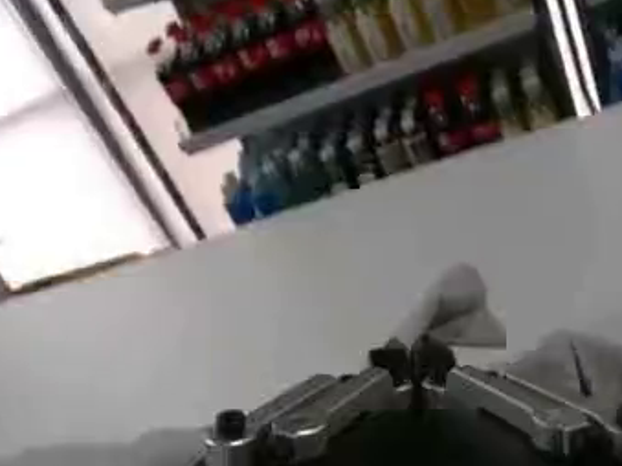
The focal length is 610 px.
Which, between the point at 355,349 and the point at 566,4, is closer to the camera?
the point at 355,349

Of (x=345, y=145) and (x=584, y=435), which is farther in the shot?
(x=345, y=145)

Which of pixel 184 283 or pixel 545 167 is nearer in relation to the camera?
pixel 545 167

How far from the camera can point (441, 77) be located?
1431 mm

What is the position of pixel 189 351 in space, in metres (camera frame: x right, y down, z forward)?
(-0.100, 0.100, 0.531)

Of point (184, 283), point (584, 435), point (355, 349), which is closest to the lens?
point (584, 435)

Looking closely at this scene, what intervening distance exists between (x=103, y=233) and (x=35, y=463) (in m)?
2.284

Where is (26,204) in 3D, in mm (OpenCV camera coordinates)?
(-1163, -118, 2694)

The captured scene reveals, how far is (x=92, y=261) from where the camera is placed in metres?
2.788

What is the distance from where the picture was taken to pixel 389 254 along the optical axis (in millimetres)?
506

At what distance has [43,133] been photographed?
2.472 meters

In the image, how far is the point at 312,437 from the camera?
15.0 cm

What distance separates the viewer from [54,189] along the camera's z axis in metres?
2.619

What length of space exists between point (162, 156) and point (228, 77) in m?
0.985

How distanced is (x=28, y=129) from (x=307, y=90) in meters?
1.522

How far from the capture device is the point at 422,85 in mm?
1467

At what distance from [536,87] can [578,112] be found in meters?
0.128

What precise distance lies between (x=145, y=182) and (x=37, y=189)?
1.714 feet

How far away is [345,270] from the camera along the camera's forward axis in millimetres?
521

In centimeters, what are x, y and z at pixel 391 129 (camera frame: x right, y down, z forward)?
(19.2, -24.3, 141.8)

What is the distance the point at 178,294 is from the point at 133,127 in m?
0.921

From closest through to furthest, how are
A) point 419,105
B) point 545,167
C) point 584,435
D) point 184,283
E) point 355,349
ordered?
point 584,435, point 355,349, point 545,167, point 184,283, point 419,105

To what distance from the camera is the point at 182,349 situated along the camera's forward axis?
0.541 m
